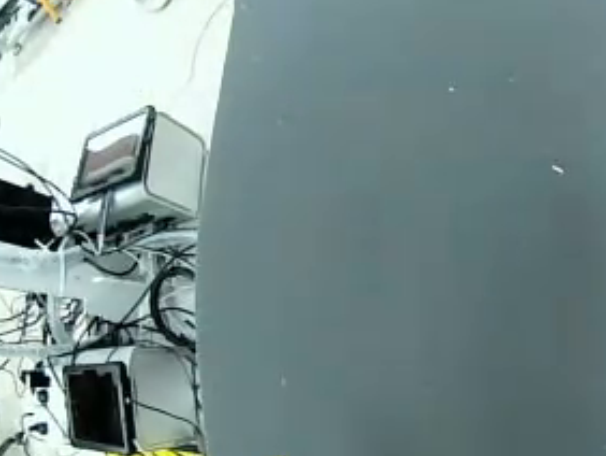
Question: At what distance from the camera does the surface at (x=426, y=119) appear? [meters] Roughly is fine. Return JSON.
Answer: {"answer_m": 0.25}

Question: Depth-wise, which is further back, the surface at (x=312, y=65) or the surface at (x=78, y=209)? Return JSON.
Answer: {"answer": "surface at (x=78, y=209)"}

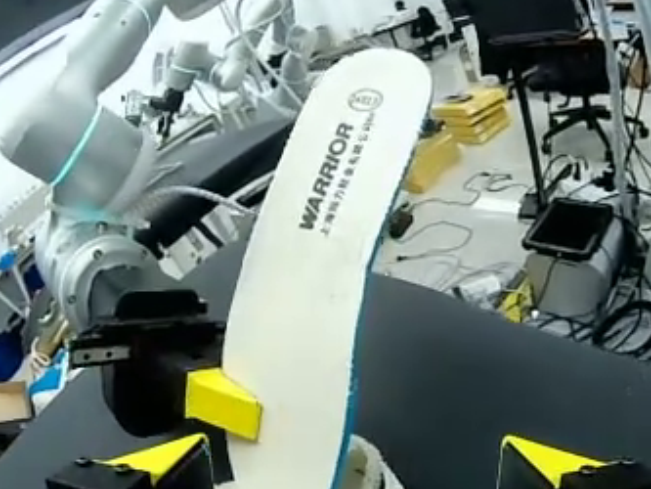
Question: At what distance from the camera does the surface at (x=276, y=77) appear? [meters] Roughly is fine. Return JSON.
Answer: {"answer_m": 1.85}

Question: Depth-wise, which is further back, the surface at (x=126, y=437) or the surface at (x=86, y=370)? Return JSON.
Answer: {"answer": "surface at (x=86, y=370)"}

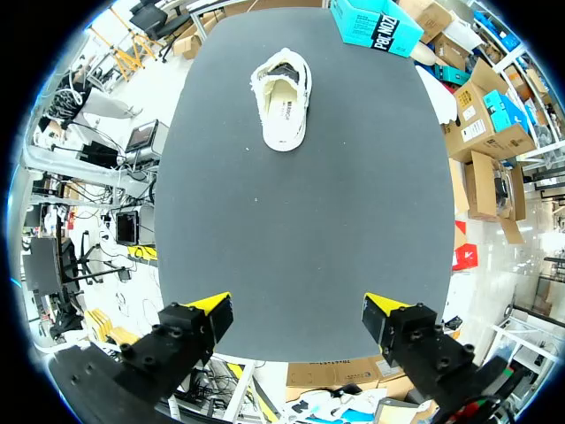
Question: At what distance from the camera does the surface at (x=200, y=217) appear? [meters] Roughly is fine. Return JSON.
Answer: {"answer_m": 0.34}

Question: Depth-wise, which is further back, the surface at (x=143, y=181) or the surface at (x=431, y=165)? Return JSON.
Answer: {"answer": "surface at (x=143, y=181)"}

